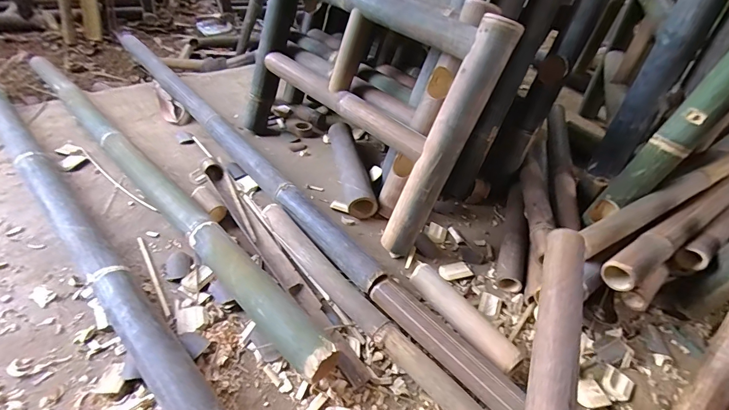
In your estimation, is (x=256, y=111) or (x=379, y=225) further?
(x=256, y=111)

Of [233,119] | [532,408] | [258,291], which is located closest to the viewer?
[532,408]

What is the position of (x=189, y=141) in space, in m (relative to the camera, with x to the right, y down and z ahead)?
(-0.508, -0.185, 1.071)

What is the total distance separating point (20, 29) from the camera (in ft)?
5.67

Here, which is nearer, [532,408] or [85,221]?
[532,408]

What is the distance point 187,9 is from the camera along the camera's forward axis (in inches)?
91.98

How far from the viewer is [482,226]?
36.67 inches

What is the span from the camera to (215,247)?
2.349 feet

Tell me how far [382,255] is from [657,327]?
22.25 inches

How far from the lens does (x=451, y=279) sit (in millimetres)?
798

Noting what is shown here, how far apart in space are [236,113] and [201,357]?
2.777 feet

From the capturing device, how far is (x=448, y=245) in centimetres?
87.3

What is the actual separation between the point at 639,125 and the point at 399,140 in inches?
21.35

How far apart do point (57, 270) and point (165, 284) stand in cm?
21.2

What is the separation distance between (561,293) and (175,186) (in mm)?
819

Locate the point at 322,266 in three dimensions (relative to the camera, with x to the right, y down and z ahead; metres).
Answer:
(-0.082, 0.121, 0.722)

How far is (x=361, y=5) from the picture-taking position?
79.7 cm

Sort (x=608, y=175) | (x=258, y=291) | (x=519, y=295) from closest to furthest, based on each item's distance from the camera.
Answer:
(x=258, y=291), (x=519, y=295), (x=608, y=175)

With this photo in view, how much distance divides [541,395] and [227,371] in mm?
475

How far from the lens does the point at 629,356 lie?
68.5 centimetres

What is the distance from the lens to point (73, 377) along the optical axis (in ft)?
1.92

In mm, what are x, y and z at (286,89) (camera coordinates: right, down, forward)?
(-270, -398, 1270)

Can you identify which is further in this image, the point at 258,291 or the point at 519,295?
the point at 519,295
